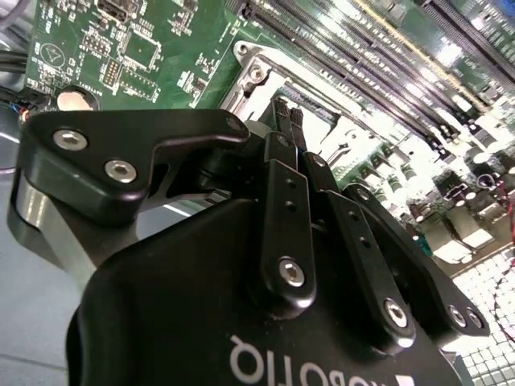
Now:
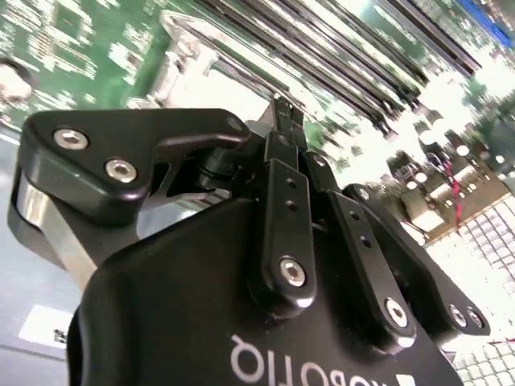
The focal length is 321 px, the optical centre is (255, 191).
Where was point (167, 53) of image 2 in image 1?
[237, 81]
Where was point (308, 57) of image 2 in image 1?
[372, 83]
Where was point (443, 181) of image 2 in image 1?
[492, 199]
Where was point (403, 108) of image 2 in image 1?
[461, 132]
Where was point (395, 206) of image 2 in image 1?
[441, 223]
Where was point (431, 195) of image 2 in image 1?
[479, 212]
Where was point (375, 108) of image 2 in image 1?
[431, 131]
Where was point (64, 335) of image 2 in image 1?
hidden
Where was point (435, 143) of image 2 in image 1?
[484, 163]
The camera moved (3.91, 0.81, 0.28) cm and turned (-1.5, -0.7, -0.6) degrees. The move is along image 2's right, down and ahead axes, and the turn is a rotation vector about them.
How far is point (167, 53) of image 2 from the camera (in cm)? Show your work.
Match in image 1: (237, 81)
Lens distortion: small
Corrected for the turn = (237, 81) rotated by (1.5, 0.7, 0.6) degrees = (242, 71)
Parallax in x = 242 - 167 = 75 px
Pixels from centre = 242 - 255 = -13 px
Depth = (focal length * move right - pixels from centre * move ahead) / parallax = (321 * 3.91 - (-13) * 0.28) / 75 = (1255.11 - (-3.64)) / 75 = 1258.75 / 75 = 16.8 cm
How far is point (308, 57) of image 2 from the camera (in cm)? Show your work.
Match in image 1: (372, 83)
Lens distortion: small
Corrected for the turn = (372, 83) rotated by (1.5, 0.7, 0.6) degrees = (379, 74)
Parallax in x = 379 - 308 = 71 px
Pixels from centre = 379 - 255 = 124 px
Depth = (focal length * move right - pixels from centre * move ahead) / parallax = (321 * 3.91 - 124 * 0.28) / 71 = (1255.11 - 34.72) / 71 = 1220.39 / 71 = 17.2 cm
